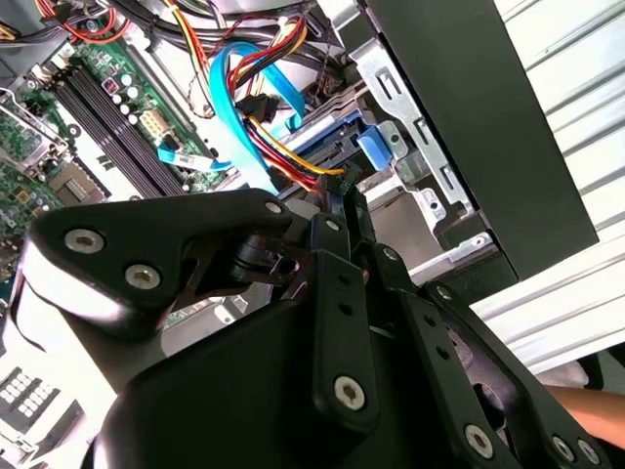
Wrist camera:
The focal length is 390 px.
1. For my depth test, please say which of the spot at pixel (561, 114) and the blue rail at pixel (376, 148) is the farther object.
the spot at pixel (561, 114)
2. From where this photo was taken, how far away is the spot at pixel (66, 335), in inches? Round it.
3 inches
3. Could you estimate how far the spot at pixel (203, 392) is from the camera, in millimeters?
61 millimeters
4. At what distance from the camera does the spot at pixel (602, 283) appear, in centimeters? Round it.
36 centimeters
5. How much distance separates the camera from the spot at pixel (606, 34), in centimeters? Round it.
28 centimeters
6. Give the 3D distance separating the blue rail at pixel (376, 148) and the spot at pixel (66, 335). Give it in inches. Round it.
5 inches
